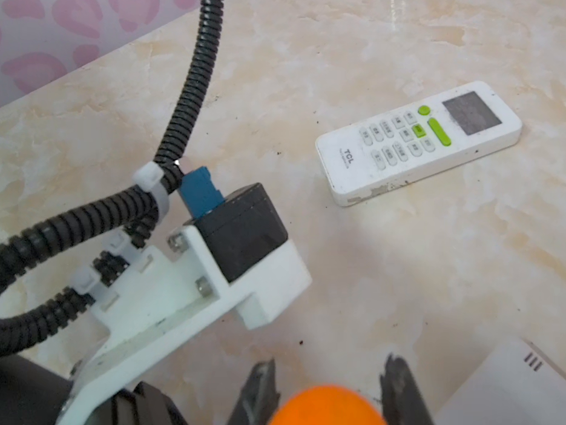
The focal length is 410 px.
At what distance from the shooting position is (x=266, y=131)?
13.13 inches

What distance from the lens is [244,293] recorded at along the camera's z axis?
148 millimetres

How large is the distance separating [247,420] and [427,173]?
224 mm

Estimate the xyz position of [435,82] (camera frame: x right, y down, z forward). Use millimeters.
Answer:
(129, -103, 321)

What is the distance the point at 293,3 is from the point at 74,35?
279 mm

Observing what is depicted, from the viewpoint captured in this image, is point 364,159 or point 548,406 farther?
point 364,159

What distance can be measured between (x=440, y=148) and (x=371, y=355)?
13.3 centimetres

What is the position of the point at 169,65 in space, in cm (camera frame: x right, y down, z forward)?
(-11.6, -14.3, 41.9)

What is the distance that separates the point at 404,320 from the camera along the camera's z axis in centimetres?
22.6

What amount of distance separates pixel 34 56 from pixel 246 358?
1.508 feet

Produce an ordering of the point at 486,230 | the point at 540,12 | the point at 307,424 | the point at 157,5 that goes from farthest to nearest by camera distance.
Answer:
the point at 157,5, the point at 540,12, the point at 486,230, the point at 307,424

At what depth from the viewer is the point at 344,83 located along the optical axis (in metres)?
0.34

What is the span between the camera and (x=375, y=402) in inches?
8.22

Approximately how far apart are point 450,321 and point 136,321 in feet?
0.52

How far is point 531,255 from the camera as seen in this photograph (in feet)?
0.74

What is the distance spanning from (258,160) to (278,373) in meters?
0.15

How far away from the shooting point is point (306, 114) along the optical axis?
33.4 centimetres

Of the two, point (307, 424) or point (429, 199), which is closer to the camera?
point (307, 424)

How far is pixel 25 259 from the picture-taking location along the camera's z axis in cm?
11.8

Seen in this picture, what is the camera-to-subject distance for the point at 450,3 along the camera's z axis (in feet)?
1.24

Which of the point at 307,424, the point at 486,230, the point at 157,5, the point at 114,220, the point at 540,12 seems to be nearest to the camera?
the point at 307,424

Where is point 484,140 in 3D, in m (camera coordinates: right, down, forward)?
(0.137, -0.045, 0.260)
